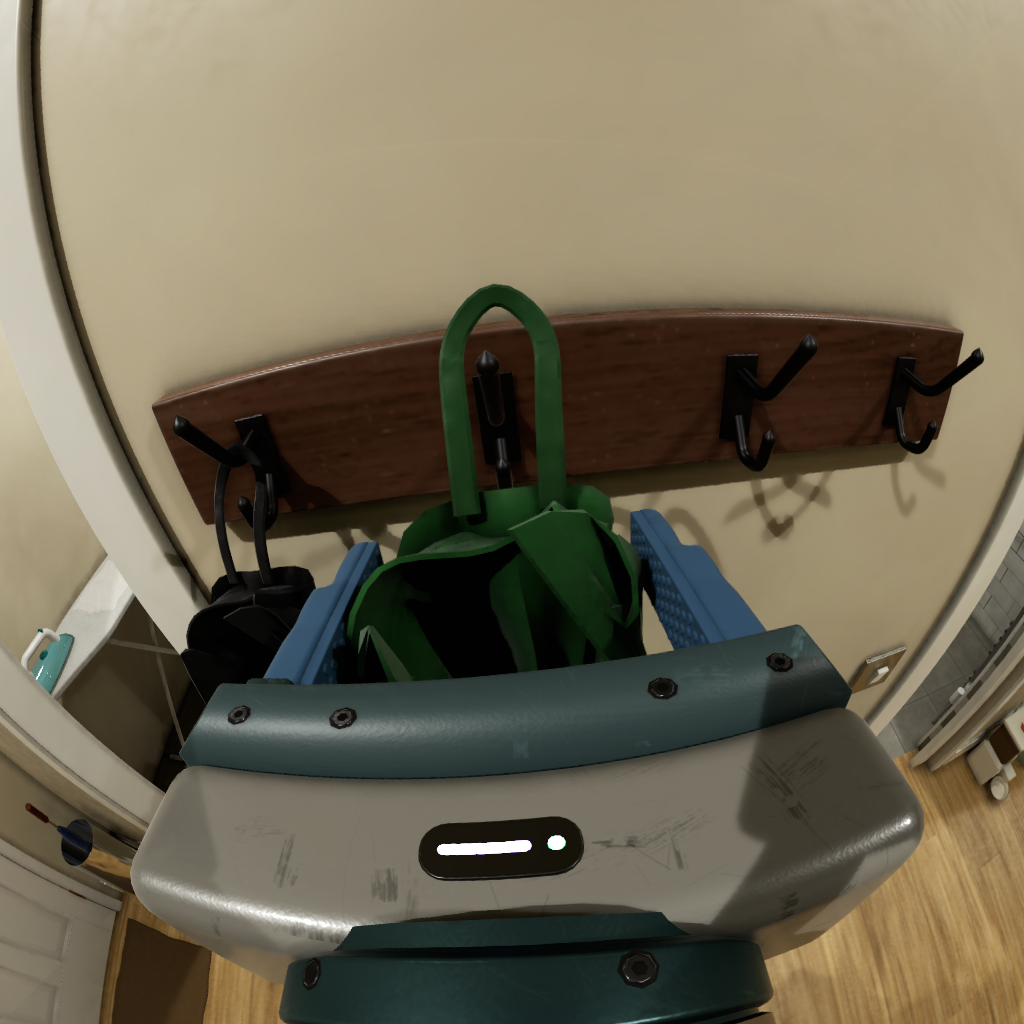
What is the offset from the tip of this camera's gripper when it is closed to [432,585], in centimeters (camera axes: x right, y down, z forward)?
(-2.6, 1.2, 0.1)

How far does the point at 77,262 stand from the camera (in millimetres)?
190

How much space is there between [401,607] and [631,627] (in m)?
0.069

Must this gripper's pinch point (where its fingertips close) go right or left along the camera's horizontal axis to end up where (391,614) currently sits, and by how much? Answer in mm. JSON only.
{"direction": "left", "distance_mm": 34}

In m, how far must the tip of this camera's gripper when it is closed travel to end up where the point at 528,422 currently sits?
0.128

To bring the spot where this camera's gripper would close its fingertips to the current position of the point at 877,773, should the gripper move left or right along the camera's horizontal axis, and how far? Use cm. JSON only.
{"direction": "right", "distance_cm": 4.9}

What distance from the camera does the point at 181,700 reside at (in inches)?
76.77

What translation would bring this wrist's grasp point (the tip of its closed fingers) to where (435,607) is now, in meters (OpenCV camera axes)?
(-0.025, 0.020, 0.003)

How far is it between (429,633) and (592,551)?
0.072 metres

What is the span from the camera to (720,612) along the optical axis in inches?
3.93

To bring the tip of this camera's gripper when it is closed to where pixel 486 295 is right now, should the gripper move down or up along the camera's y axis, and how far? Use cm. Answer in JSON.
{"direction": "up", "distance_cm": 9.0}

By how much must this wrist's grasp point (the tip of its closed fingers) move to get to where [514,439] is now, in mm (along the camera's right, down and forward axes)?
(3, -56, 112)

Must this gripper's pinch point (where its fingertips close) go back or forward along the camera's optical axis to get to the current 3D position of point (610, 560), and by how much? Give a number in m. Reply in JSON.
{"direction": "back", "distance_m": 0.037}

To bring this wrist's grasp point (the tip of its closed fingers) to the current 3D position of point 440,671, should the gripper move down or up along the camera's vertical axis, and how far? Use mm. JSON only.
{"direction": "down", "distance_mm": 36}

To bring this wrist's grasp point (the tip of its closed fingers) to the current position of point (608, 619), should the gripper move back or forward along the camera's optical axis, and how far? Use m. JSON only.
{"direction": "back", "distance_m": 0.040}

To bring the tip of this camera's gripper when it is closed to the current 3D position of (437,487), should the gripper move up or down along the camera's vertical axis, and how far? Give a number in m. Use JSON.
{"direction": "up", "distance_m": 0.029}

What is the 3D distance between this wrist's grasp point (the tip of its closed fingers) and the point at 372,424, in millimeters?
145

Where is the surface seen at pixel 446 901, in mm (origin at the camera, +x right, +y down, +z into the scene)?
(-7, 42, 39)

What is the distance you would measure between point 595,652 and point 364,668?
90mm

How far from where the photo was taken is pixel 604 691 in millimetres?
68
